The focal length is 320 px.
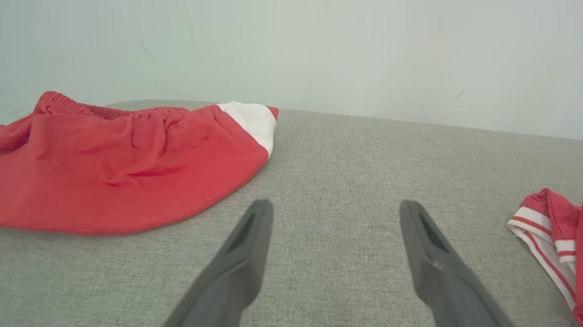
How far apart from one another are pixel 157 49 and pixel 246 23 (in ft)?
0.561

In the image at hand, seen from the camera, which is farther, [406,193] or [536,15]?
[536,15]

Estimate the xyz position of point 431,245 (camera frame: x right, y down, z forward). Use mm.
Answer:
(38, 22, 81)

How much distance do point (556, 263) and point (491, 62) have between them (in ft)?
1.544

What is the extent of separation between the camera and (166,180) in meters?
0.270

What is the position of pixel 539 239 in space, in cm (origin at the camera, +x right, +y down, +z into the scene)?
(18.5, 5.5, 21.1)

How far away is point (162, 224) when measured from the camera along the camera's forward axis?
231mm

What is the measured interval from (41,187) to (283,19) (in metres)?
0.455

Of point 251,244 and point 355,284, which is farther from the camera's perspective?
point 355,284

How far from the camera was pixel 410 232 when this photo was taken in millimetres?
92

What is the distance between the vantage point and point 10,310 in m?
0.182

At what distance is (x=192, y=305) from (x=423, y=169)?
27.9 centimetres

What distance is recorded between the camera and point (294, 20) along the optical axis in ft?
1.854

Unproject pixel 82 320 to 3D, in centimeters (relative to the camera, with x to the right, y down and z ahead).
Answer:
(-11.7, 8.8, 17.6)

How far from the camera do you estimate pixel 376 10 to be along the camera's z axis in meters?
0.542

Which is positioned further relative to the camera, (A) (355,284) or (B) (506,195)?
(B) (506,195)

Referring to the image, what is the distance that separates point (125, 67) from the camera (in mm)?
636

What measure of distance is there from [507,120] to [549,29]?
0.548 ft

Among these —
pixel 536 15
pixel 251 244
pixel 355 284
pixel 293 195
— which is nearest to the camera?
pixel 251 244

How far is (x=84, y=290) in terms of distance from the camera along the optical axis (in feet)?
0.632

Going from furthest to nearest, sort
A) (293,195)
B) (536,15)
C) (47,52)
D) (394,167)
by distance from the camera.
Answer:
(47,52)
(536,15)
(394,167)
(293,195)

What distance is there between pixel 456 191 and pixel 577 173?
17.2 cm

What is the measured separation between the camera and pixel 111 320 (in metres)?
0.176
